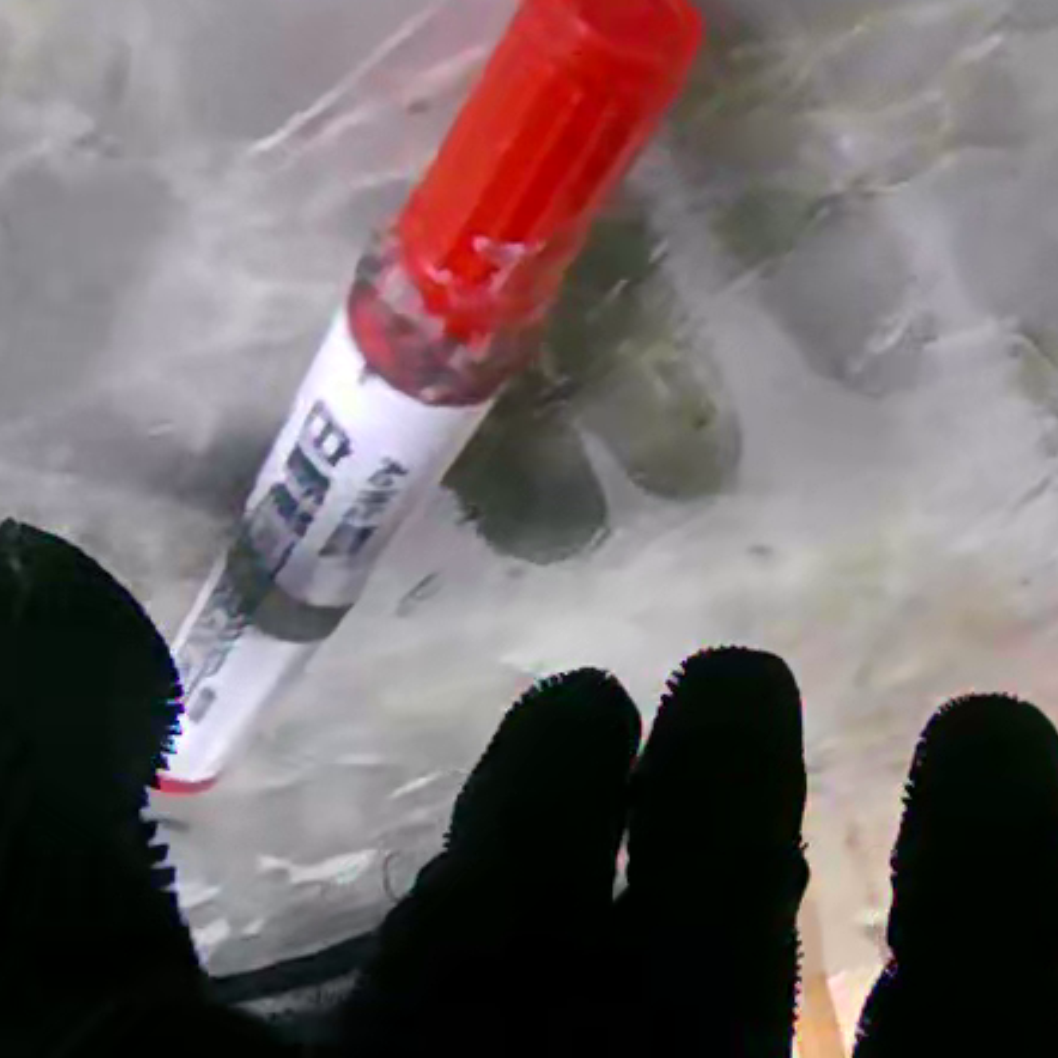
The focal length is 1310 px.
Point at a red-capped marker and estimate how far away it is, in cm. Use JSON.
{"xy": [580, 80], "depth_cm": 7.5}
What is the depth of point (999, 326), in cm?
12.4
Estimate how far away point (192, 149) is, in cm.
8.9
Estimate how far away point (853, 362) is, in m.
0.125
